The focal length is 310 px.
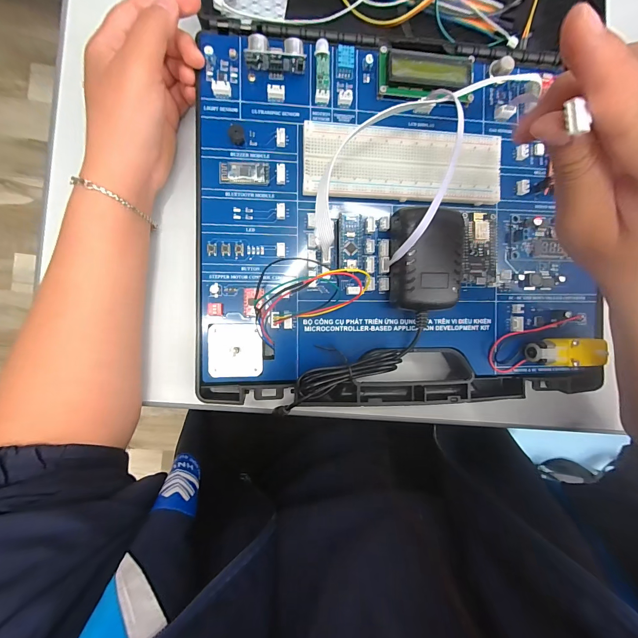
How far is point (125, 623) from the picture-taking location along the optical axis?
0.154m

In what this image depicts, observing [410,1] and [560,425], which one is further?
[560,425]

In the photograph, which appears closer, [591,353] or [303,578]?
[303,578]

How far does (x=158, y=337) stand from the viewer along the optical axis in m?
0.282

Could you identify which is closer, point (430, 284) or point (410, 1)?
point (430, 284)

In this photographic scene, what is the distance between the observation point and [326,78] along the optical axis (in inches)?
9.64

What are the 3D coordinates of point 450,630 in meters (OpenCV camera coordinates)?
(0.069, 0.162, 0.163)

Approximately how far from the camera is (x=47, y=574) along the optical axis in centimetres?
16.3

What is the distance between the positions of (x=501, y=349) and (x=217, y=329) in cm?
24.5

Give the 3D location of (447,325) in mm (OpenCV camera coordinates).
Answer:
(111, 6, 271)

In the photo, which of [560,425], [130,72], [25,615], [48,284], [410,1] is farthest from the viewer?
[560,425]

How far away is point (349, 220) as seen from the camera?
0.245 metres

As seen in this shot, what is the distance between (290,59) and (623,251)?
0.245 metres

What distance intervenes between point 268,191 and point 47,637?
0.940 ft

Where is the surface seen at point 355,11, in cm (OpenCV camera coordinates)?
(3.1, -26.4, 26.8)

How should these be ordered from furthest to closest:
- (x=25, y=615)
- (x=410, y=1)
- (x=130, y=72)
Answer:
(x=410, y=1)
(x=130, y=72)
(x=25, y=615)

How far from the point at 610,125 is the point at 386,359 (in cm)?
18.1

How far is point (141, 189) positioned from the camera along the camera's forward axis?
9.17 inches

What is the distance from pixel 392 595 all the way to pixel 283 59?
366 millimetres

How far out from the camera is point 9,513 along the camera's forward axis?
175 mm

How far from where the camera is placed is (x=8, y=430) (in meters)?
0.203

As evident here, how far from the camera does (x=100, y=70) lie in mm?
200

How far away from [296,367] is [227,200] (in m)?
0.145
